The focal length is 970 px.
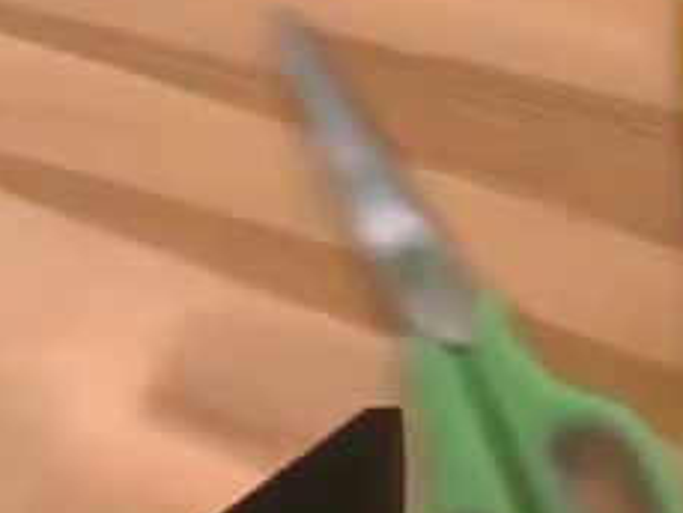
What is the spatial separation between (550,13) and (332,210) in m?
0.073

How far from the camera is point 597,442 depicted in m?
0.217

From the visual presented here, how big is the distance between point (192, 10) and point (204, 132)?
0.113ft

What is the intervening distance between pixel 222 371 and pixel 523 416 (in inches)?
3.07

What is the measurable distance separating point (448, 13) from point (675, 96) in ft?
0.201

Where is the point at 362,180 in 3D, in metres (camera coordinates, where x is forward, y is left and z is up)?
(0.245, -0.006, 0.019)

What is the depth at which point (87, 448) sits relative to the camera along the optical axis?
0.856 feet

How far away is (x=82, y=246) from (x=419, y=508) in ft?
0.376

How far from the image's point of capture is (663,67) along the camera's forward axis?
22.4 cm

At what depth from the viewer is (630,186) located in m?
0.223

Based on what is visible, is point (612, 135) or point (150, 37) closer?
point (612, 135)

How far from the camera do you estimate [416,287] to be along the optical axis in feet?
0.774

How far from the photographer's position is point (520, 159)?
0.233 metres

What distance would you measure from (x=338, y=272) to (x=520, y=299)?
4.7 centimetres

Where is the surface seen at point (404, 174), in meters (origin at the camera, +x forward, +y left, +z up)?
(0.243, -0.017, 0.020)

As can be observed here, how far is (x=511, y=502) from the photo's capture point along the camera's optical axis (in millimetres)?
222

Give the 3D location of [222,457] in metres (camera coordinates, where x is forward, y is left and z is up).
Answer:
(0.248, 0.029, -0.051)

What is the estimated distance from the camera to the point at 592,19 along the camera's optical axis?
9.12 inches

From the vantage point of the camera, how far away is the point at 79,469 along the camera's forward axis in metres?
0.261

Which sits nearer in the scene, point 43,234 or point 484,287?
point 484,287

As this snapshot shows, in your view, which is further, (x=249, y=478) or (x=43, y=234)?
(x=43, y=234)
